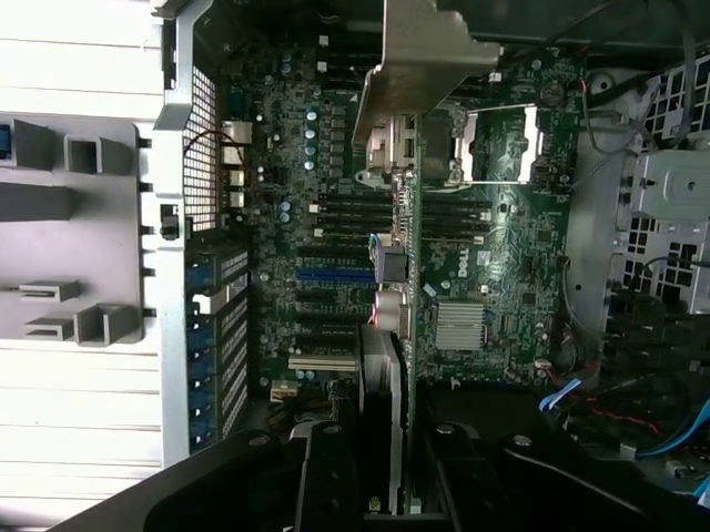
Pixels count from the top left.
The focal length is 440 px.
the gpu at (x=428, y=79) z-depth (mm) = 90
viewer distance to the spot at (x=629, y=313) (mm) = 340
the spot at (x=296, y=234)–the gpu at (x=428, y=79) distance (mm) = 309
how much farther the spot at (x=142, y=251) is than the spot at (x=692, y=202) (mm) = 96
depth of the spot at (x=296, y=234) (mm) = 392
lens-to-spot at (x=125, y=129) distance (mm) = 391
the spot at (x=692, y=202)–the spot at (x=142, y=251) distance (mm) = 459
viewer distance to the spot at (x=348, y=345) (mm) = 406
